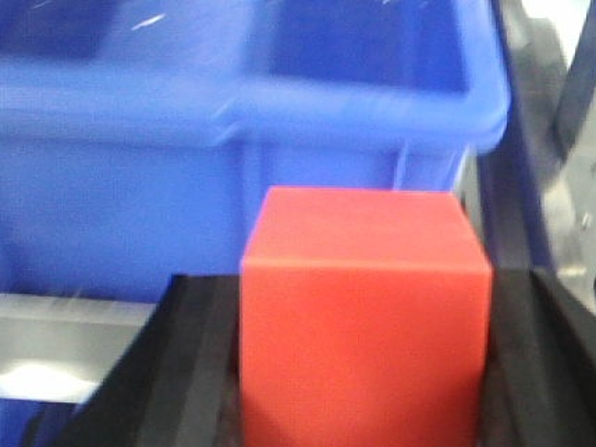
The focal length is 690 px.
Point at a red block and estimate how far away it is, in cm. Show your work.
Location: (366, 281)
Edge pixels: (241, 332), (485, 340)
Span in the image = sqrt((485 - 241)^2 + (340 - 332)^2) = 244 px
Real span ≈ 3.5 cm
Depth = focal length * real span / span in the image = 690 * 3.5 / 244 = 9.9 cm
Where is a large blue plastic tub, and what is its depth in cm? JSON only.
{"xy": [171, 20], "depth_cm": 57.5}
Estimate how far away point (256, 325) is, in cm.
9.5
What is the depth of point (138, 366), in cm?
8.7
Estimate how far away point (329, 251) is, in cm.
9.6
